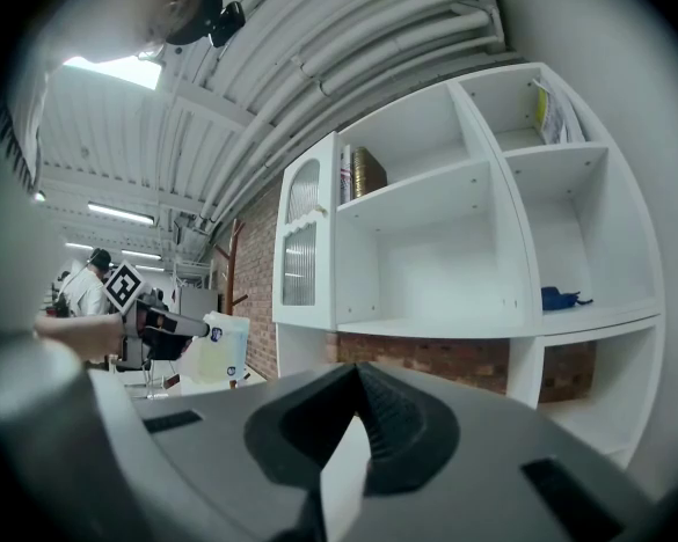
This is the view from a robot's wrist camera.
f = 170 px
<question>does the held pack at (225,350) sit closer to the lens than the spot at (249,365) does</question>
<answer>yes</answer>
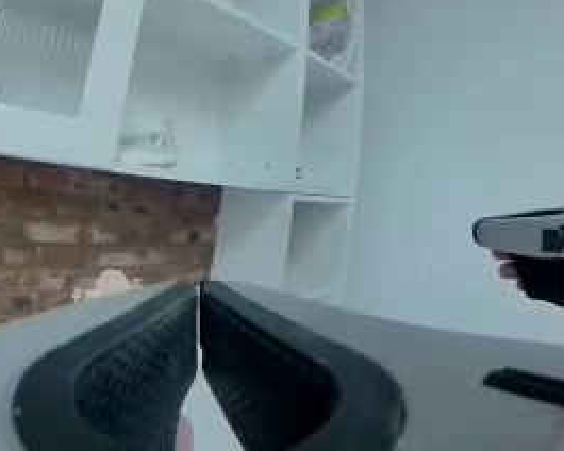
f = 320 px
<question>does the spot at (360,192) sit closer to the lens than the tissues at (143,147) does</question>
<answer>no</answer>
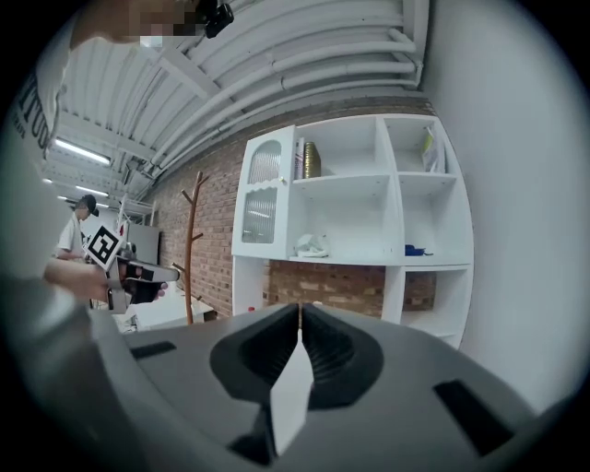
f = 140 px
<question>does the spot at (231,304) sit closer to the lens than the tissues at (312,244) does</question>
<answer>no</answer>
